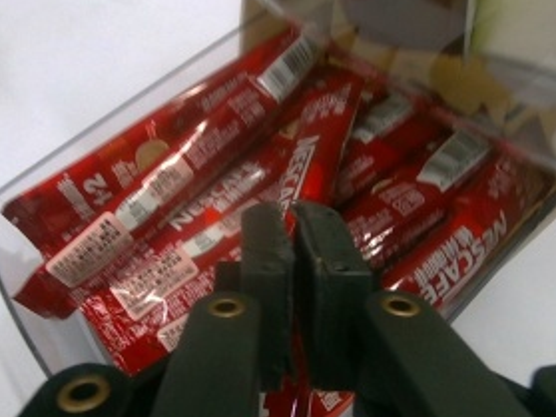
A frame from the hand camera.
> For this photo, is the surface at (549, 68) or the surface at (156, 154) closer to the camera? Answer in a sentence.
Out of the surface at (549, 68) and the surface at (156, 154), closest to the camera is the surface at (549, 68).
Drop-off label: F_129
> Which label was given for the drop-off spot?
The drop-off spot's label is F_129.
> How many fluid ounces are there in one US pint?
One US pint is 16 US fluid ounces.
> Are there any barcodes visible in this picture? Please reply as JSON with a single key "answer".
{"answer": "yes"}
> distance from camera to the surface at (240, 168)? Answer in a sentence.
The photo places the surface at (240, 168) at a depth of 160 millimeters.
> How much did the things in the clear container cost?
The photo can't tell me that.
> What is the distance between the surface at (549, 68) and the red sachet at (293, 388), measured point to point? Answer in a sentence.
The distance separating the surface at (549, 68) and the red sachet at (293, 388) is roughly 86 millimeters.
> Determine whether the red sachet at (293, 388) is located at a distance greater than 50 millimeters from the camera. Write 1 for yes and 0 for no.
1
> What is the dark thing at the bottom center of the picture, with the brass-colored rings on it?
A robot's or hand-held gripper
